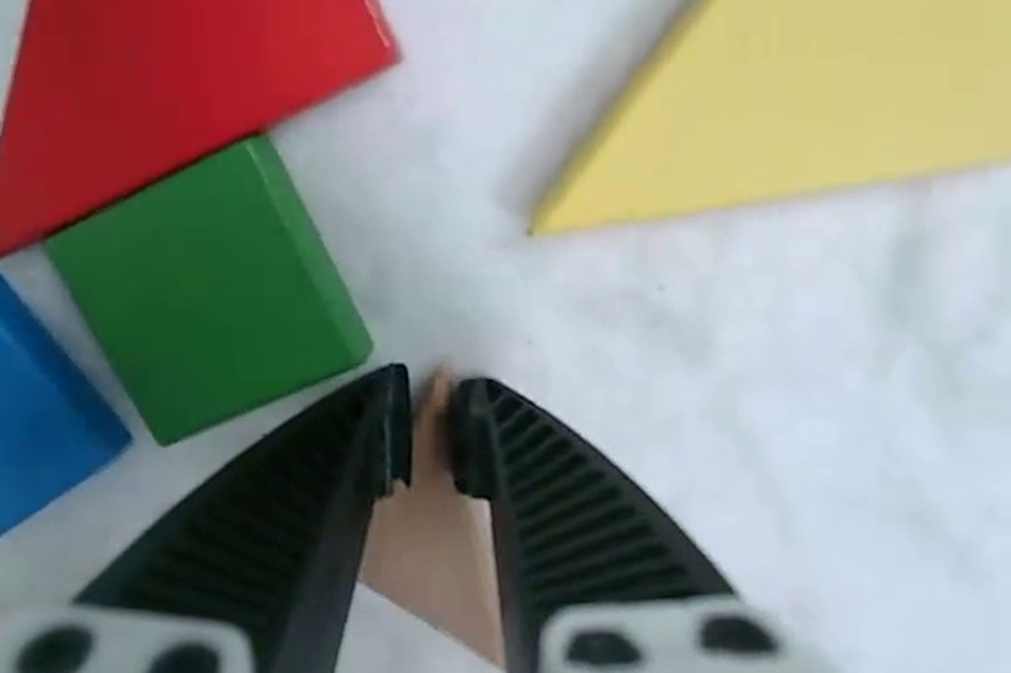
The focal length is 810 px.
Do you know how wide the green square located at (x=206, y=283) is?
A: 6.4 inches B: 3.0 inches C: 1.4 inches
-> C
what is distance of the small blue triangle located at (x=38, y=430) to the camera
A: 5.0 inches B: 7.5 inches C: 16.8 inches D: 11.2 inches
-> A
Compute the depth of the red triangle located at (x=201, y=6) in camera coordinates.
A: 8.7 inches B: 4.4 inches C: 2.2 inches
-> B
